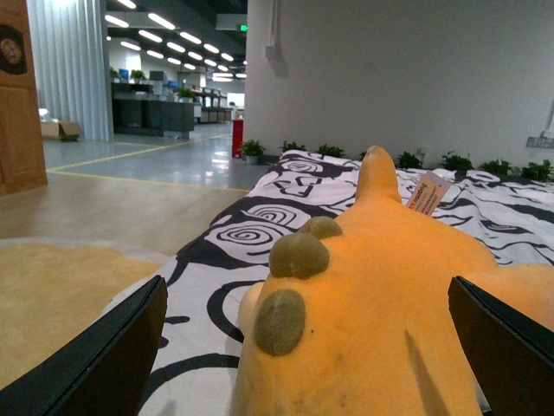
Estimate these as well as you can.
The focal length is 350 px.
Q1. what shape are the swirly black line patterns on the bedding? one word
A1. Spiral

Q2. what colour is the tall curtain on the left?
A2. It's a pale white-grey.

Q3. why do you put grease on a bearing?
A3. It cuts friction and wear between the moving parts.

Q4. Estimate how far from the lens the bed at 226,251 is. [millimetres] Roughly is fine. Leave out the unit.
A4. 421

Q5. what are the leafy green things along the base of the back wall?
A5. They're plants.

